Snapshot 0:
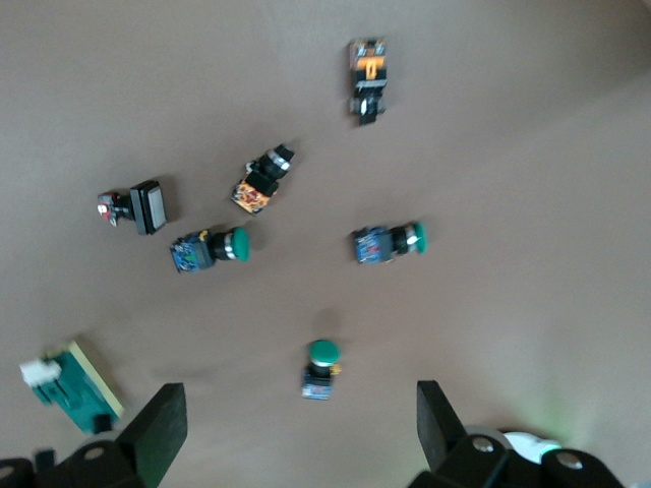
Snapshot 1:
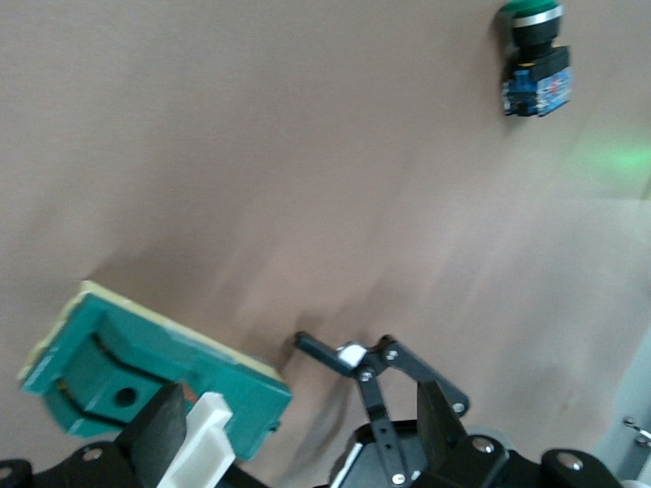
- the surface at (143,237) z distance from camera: 18.6 centimeters.
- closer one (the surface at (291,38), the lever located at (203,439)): The lever located at (203,439).
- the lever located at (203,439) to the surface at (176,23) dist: 17.1 centimeters.
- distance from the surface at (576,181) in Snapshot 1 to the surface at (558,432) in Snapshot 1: 32.4 centimeters.
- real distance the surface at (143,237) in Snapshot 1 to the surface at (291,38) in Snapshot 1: 12.3 centimeters.
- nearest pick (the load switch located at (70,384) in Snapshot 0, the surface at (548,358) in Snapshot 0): The load switch located at (70,384) in Snapshot 0.
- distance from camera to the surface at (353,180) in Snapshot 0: 43.4 centimeters.
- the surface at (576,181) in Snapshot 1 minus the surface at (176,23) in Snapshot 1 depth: 19.4 centimeters.
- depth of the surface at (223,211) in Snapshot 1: 20.3 centimeters.
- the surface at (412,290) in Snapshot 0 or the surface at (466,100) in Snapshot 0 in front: The surface at (466,100) in Snapshot 0.
